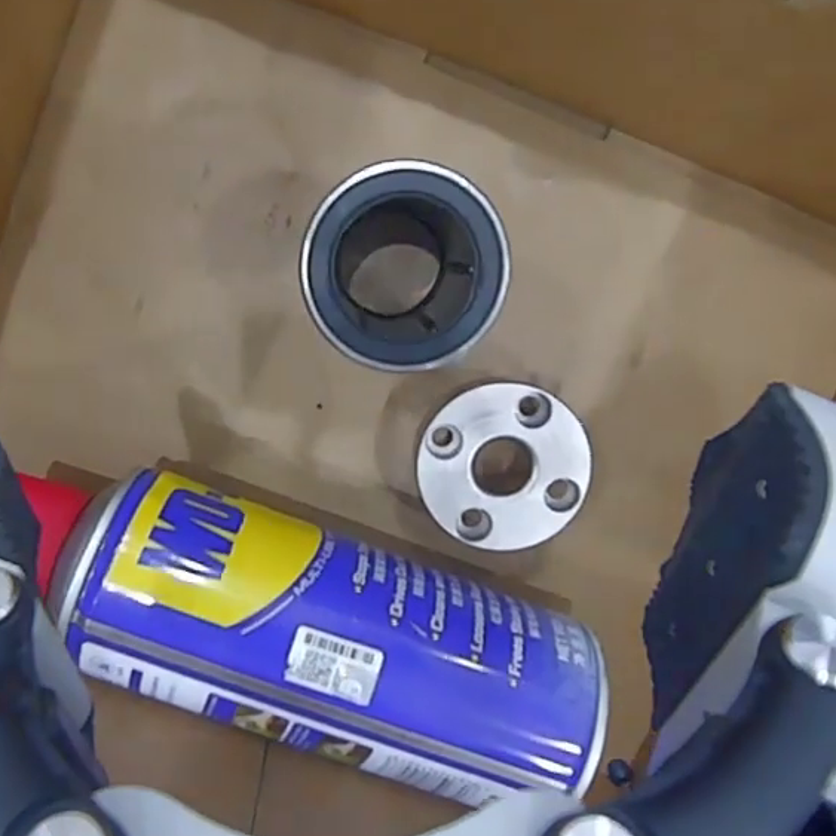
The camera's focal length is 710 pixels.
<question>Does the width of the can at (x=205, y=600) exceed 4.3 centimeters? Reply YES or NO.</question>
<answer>YES</answer>
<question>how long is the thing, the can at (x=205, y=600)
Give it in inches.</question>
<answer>6.5 inches</answer>
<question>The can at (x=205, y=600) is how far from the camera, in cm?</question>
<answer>19.5 centimeters</answer>
